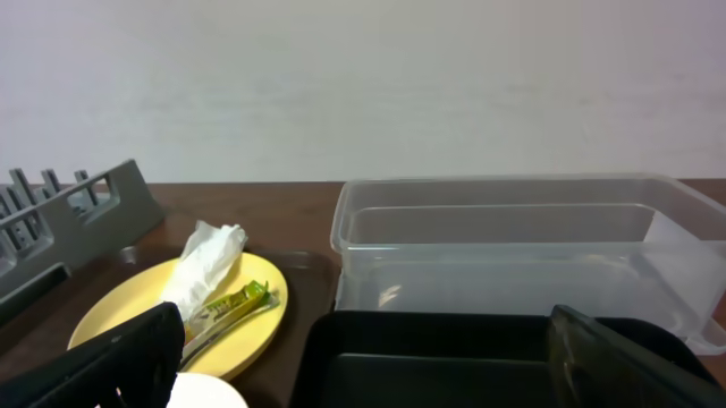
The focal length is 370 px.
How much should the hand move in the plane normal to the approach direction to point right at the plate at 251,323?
Go 102 mm left and 172 mm down.

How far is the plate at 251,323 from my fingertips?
It measures 276 mm.

